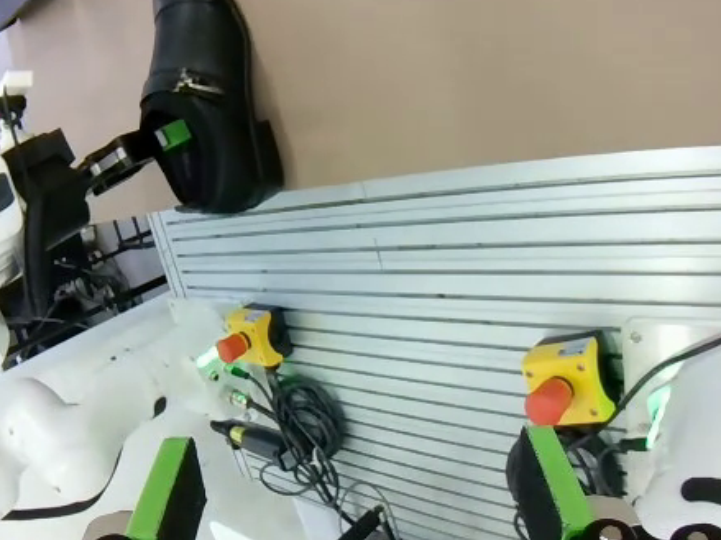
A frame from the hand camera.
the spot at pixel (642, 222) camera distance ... 50.0 cm
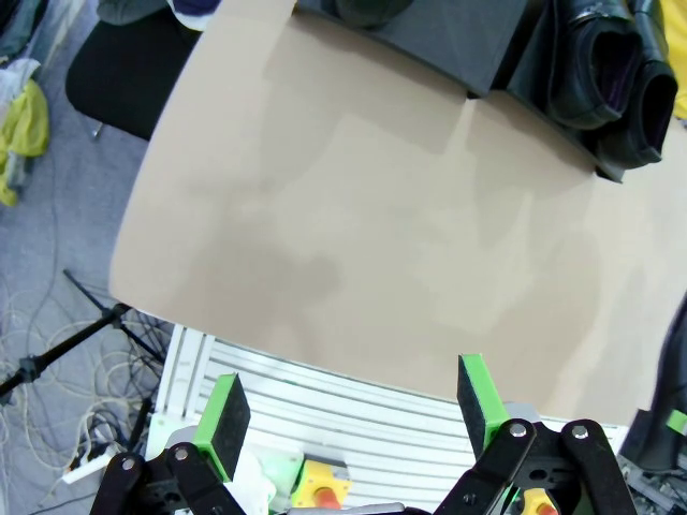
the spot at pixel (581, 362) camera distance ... 51.1 cm
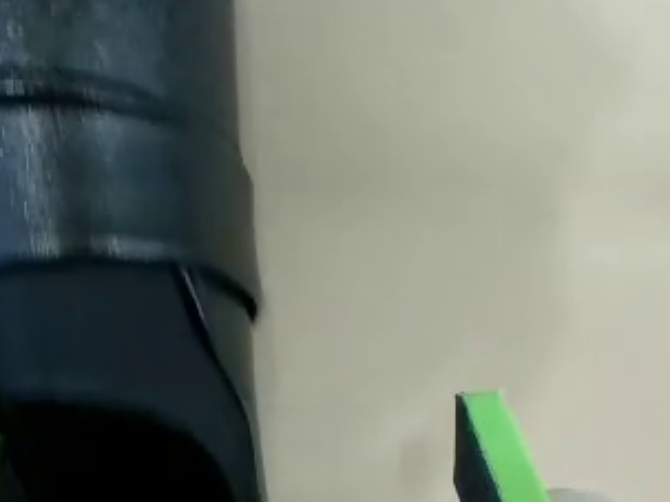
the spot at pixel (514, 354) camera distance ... 22.7 cm
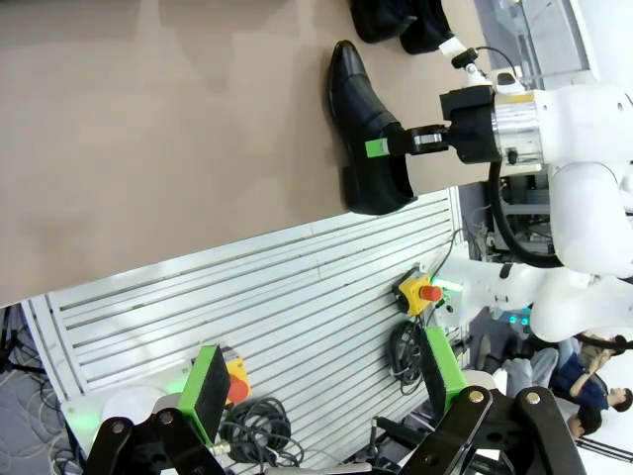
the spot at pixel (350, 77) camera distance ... 48.5 cm
